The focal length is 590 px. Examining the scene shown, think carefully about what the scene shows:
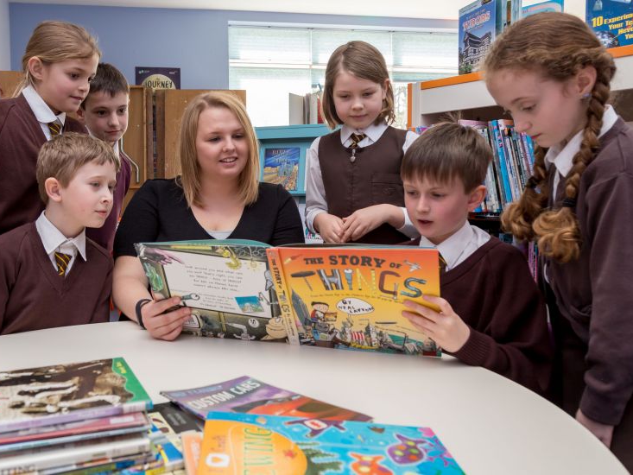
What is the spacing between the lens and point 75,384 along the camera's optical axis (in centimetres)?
69

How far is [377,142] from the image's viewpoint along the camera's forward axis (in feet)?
6.19

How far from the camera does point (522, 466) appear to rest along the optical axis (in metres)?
0.66

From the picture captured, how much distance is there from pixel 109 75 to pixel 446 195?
1.43 metres

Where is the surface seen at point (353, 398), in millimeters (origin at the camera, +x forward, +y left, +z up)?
(861, -53, -234)

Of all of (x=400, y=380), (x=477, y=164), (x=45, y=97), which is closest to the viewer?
(x=400, y=380)

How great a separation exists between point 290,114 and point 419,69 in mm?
4449

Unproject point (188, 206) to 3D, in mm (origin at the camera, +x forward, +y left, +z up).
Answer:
(1595, 351, 84)

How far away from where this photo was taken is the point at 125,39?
676 cm

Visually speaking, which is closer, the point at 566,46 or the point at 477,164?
the point at 566,46

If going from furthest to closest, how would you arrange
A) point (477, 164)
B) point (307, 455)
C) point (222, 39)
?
1. point (222, 39)
2. point (477, 164)
3. point (307, 455)

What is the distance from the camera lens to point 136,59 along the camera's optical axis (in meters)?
6.81

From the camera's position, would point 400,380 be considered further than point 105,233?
No

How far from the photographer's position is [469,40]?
2.12m

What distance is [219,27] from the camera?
7.06 m

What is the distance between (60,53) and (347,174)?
931mm

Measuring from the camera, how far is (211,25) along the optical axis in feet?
23.0

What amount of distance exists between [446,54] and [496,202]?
21.3 feet

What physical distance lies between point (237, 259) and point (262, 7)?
6.73 m

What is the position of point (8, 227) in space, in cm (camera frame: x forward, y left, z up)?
(162, 88, 3)

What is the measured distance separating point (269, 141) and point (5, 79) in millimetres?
2815

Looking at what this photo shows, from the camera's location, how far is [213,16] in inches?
277

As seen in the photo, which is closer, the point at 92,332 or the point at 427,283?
the point at 427,283
